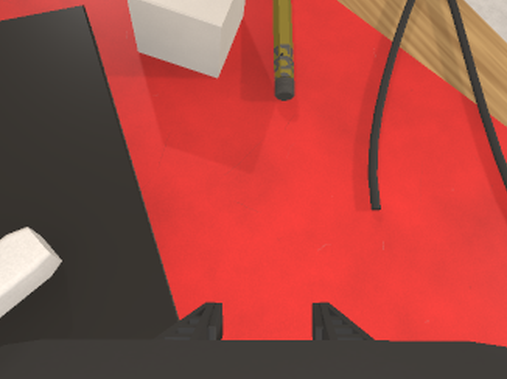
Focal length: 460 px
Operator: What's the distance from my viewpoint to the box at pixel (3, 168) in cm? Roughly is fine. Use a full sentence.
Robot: The range from the camera to the box at pixel (3, 168) is 18 cm.
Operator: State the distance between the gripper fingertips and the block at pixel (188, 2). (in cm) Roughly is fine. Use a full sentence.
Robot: The block at pixel (188, 2) is located 13 cm from the end effector's fingertips.
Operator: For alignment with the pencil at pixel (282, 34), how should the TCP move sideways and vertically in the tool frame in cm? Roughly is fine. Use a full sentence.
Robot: Depth aside, aligning with the pencil at pixel (282, 34) needs a move of 0 cm to the right and 10 cm up.
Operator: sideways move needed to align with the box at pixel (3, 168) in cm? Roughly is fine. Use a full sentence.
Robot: Measured left/right from the fingertips, the box at pixel (3, 168) sits 10 cm to the left.
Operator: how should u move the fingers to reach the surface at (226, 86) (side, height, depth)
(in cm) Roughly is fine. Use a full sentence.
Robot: The hand-frame displacement from the fingertips to the surface at (226, 86) is 2 cm to the left, 7 cm up and 11 cm forward.
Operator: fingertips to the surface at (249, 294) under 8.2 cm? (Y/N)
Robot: Y
